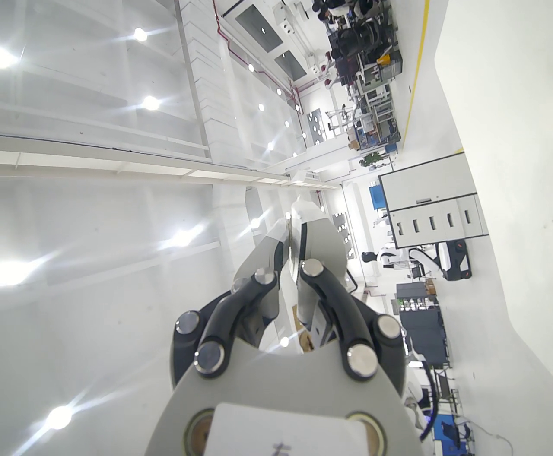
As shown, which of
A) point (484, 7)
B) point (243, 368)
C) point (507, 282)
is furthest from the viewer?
point (507, 282)

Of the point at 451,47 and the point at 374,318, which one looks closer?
the point at 374,318

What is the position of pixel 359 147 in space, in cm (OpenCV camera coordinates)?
(205.7, -204.2, 584.4)

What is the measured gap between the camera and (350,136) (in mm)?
5915

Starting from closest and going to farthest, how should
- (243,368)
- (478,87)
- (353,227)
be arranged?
(243,368), (478,87), (353,227)

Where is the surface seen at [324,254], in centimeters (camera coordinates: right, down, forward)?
(2.0, 1.8, 11.0)

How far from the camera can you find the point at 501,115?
0.270 metres

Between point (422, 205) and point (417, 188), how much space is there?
0.185 metres

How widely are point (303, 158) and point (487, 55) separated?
6.359 meters

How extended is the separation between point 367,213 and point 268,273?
7.363m

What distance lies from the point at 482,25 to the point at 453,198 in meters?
2.221

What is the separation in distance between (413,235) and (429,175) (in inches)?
24.17

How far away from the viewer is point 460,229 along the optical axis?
1.961 meters

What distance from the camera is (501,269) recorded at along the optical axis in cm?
42.1

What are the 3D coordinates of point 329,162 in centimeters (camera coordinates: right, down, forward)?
(129.7, -171.6, 616.6)

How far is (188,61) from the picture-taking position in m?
4.072

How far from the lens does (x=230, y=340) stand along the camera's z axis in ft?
0.239

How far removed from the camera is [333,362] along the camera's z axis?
0.064m

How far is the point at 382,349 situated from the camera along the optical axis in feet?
0.238

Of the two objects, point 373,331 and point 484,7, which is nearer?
point 373,331

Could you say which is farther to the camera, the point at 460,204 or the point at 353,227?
the point at 353,227

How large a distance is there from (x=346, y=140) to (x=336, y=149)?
35.8 centimetres

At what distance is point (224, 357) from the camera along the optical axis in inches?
2.54
